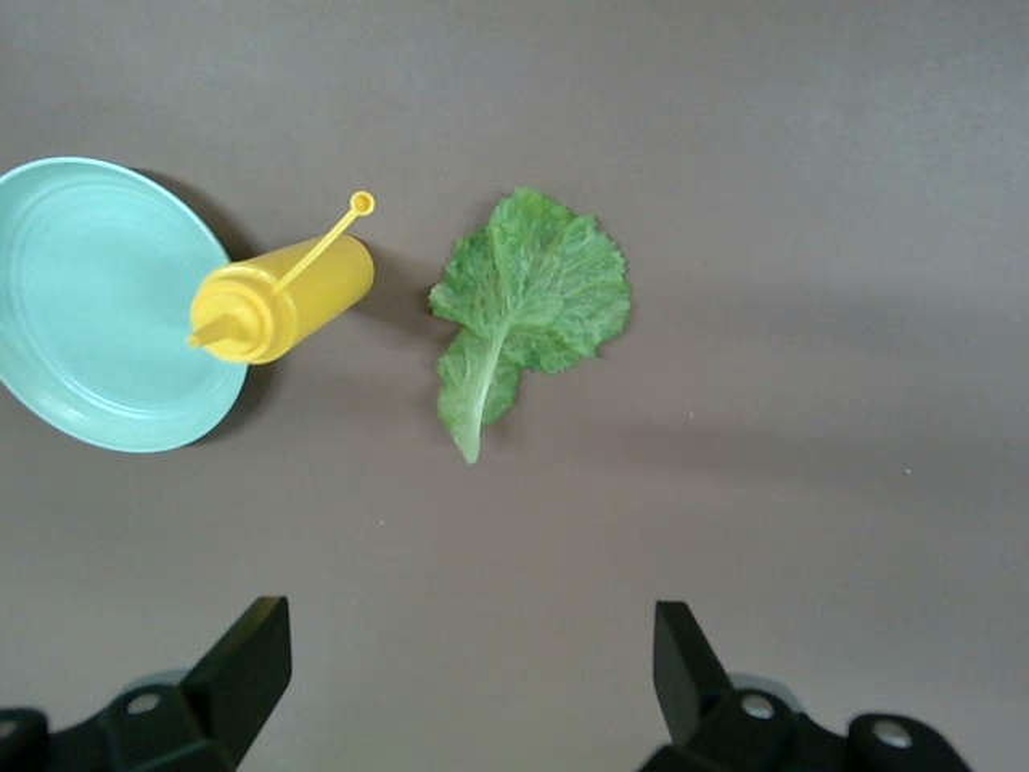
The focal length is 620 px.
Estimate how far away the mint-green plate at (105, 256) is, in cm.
43.2
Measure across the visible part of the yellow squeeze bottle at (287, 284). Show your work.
Real span ≈ 4.2 cm
Edge pixels: (270, 253), (313, 330)
Span in pixels = sqrt((313 - 270)^2 + (330 - 253)^2) = 88 px
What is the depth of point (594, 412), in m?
0.433
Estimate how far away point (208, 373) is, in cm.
43.5
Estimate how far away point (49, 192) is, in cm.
39.7
